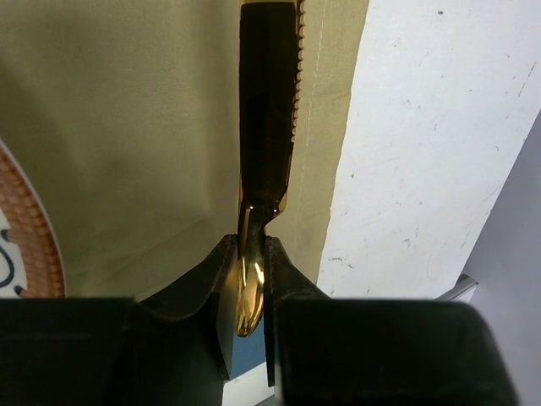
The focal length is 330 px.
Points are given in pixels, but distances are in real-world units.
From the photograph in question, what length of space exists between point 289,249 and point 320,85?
9.4cm

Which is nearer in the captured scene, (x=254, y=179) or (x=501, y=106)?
(x=254, y=179)

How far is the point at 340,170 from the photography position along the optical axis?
19.4 centimetres

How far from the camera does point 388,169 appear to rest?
219 mm

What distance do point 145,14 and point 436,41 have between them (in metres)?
0.16

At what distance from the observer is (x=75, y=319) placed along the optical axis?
3.3cm

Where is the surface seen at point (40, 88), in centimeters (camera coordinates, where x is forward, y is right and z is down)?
(9.9, -6.8, -3.6)

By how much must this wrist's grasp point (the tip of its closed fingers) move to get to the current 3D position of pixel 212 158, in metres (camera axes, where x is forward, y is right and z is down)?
(-0.007, -0.017, -0.037)

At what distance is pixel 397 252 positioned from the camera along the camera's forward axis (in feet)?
0.94

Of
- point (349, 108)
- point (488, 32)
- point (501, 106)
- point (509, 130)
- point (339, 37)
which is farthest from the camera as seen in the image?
point (509, 130)

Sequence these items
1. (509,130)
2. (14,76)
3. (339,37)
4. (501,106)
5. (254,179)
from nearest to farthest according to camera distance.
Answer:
1. (14,76)
2. (254,179)
3. (339,37)
4. (501,106)
5. (509,130)

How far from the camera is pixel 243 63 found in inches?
4.04

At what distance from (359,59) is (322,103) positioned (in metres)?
0.03

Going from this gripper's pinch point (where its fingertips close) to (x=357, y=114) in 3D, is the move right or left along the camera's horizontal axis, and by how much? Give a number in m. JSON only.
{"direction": "right", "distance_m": 0.056}

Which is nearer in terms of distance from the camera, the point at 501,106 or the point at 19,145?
the point at 19,145

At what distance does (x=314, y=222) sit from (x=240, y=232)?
0.07 meters

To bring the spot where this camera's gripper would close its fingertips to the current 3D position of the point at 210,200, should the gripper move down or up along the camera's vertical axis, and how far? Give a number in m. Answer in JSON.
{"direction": "up", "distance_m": 0.020}

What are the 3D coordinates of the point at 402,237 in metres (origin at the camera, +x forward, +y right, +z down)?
(0.279, 0.117, 0.026)

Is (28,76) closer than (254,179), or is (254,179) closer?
(28,76)

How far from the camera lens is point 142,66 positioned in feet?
0.37

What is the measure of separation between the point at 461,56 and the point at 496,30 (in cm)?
3.2

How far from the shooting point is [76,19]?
96mm

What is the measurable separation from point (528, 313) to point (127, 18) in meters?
0.52

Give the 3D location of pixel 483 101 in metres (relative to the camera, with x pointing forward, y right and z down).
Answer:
(0.243, 0.163, -0.077)

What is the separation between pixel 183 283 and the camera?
9.0 cm

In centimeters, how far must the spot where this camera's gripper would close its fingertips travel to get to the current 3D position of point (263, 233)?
1.4

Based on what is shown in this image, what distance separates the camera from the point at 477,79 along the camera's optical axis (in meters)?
0.22
